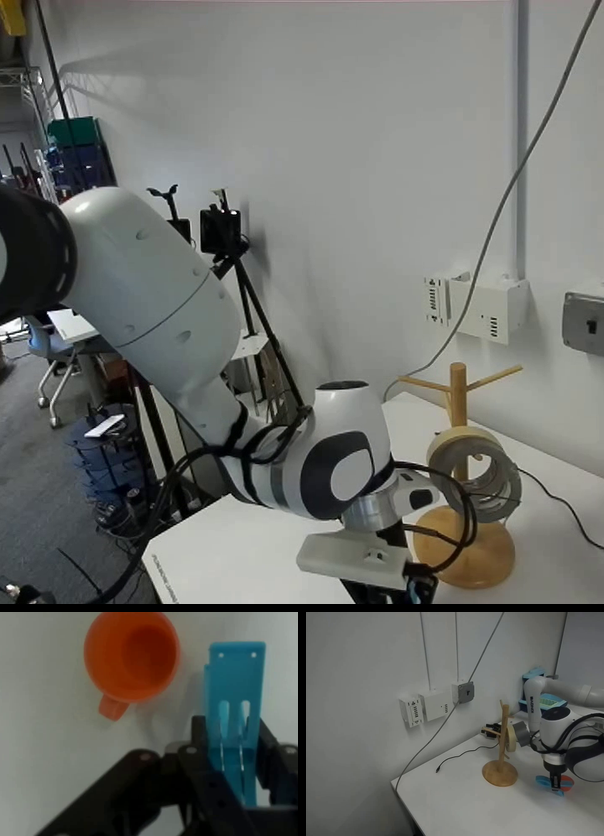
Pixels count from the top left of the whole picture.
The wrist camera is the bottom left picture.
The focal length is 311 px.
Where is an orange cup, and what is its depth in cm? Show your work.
Position in the image: (143, 661)
Opposite edges: (87, 671), (179, 643)
Span in pixels = √((179 − 87)² + (671 − 643)²) = 96 px
Physical span ≈ 6.1 cm
Distance = focal length × physical span / span in pixels = 311 × 6.1 / 96 = 19.8 cm
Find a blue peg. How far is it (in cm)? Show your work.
Position in the image: (236, 678)
Opposite edges: (207, 721), (259, 724)
Span in pixels = √((259 − 207)² + (724 − 721)²) = 52 px
Physical span ≈ 2.3 cm
Distance = focal length × physical span / span in pixels = 311 × 2.3 / 52 = 13.8 cm
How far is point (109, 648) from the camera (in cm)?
20.3
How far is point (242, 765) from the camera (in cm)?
14.4
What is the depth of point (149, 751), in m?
0.123
